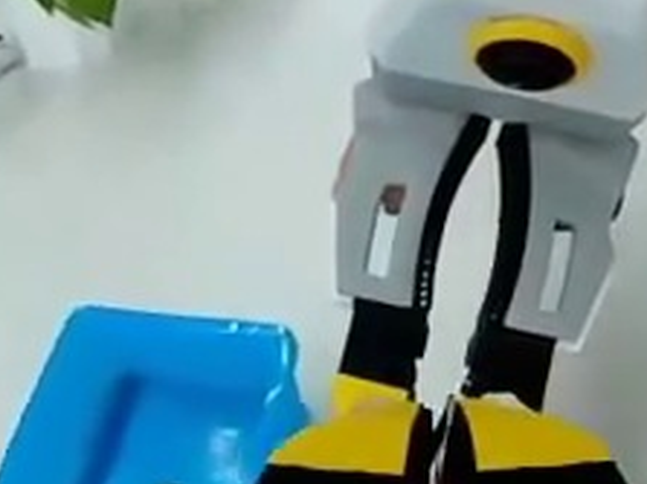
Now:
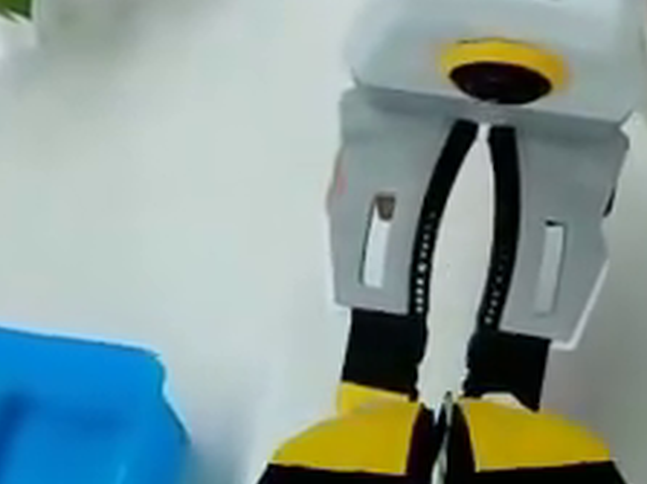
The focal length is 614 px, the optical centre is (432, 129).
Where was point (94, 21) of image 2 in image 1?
[161, 31]
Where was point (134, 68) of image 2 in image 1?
[213, 76]
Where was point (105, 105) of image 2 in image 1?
[189, 111]
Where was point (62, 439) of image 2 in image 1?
[183, 414]
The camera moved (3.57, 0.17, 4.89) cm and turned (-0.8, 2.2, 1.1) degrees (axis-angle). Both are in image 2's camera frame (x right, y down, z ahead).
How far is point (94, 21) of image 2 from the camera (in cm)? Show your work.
In image 1: (161, 31)
Lens distortion: too large to triangulate
Estimated depth ≈ 61.0 cm
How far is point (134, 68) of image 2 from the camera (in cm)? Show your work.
In image 1: (213, 76)
Lens distortion: too large to triangulate
Estimated depth ≈ 51.3 cm
